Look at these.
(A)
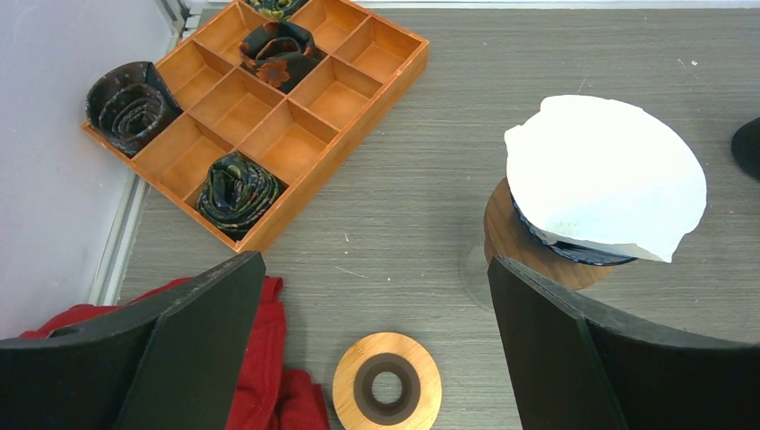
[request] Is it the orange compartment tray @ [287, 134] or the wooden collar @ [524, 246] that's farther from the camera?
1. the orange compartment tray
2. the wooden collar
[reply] 1. the orange compartment tray
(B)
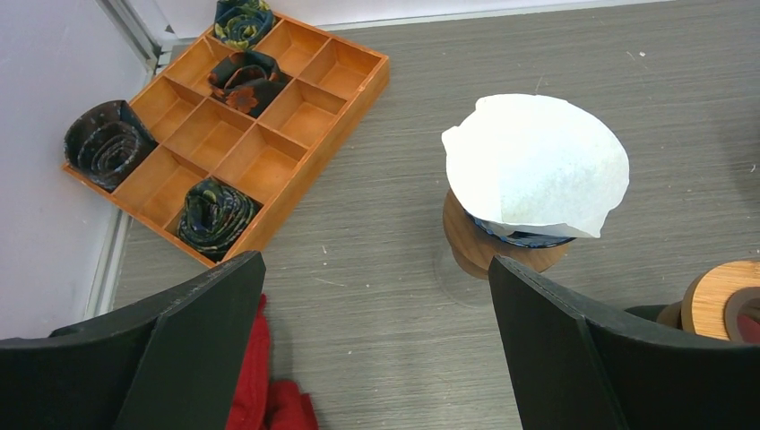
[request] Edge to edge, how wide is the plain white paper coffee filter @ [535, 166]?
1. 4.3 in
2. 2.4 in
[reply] 1. 4.3 in
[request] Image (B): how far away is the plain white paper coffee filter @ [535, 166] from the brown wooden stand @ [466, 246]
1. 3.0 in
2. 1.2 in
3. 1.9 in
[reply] 1. 3.0 in
